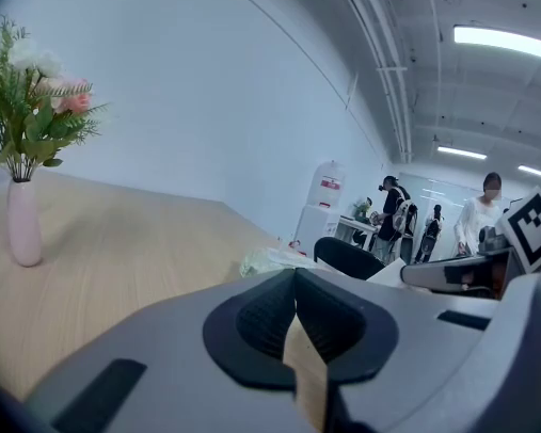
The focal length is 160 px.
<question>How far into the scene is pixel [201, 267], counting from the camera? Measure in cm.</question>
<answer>33.2 centimetres</answer>
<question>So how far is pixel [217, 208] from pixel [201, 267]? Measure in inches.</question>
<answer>20.5 inches</answer>
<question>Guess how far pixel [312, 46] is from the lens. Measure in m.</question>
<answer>0.915 metres</answer>
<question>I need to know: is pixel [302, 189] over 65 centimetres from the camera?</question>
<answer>yes</answer>
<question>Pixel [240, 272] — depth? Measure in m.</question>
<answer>0.354 metres</answer>
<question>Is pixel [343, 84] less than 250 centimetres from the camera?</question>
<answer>yes</answer>
